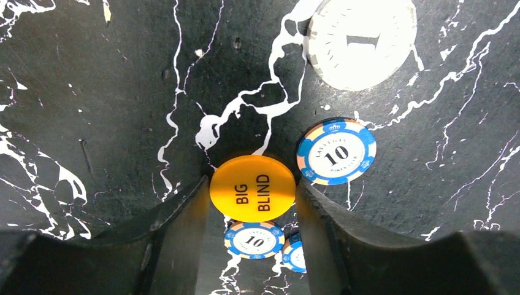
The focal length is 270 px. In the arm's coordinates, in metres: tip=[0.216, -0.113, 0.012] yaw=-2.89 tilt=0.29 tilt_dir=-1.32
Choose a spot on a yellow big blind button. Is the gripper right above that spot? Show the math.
Yellow big blind button: pixel (251, 185)
Spot straight below the gripper: (251, 181)
Error right in the picture ≈ 0.000 m
Error up in the picture ≈ 0.005 m
Picture right, in the arm's axes = (cos(yaw), sin(yaw)) = (cos(-2.89), sin(-2.89)) = (-0.969, -0.249)
Picture up, in the arm's axes = (-sin(yaw), cos(yaw)) = (0.249, -0.969)
Move = error right × picture right + error up × picture up = 0.000 × (-0.969, -0.249) + 0.005 × (0.249, -0.969) = (0.001, -0.005) m
Target = tip + move = (0.216, -0.113) + (0.001, -0.005) = (0.217, -0.118) m
Distance to move = √(0.001² + (-0.005)²) = 0.005 m
Lined up (within 0.02 m)? 0.005 < 0.02, so yes
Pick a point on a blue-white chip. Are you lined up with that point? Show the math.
Blue-white chip: pixel (336, 149)
Spot straight below the gripper: (251, 181)
Error right in the picture ≈ 0.042 m
Error up in the picture ≈ 0.024 m
Picture right, in the arm's axes = (cos(yaw), sin(yaw)) = (cos(-2.89), sin(-2.89)) = (-0.969, -0.249)
Picture up, in the arm's axes = (-sin(yaw), cos(yaw)) = (0.249, -0.969)
Move = error right × picture right + error up × picture up = 0.042 × (-0.969, -0.249) + 0.024 × (0.249, -0.969) = (-0.035, -0.034) m
Target = tip + move = (0.216, -0.113) + (-0.035, -0.034) = (0.181, -0.147) m
Distance to move = √((-0.035)² + (-0.034)²) = 0.049 m
Lined up (within 0.02 m)? 0.049 ≥ 0.02, so no
